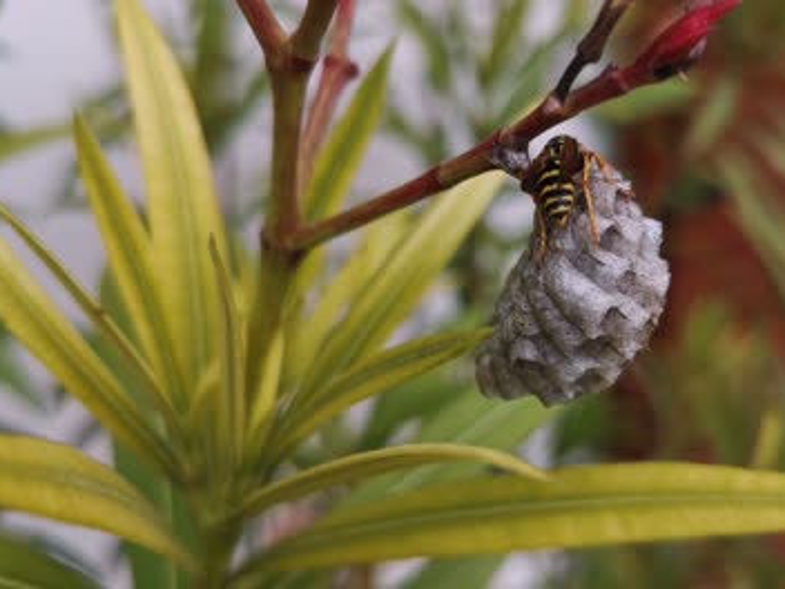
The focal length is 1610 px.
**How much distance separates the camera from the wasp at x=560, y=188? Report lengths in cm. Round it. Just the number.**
23

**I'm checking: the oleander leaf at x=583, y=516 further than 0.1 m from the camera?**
Yep.

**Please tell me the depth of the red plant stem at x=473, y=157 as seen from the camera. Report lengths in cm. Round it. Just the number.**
21

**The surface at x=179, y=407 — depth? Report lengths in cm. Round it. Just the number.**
25

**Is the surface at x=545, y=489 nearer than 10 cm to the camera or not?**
Nope.

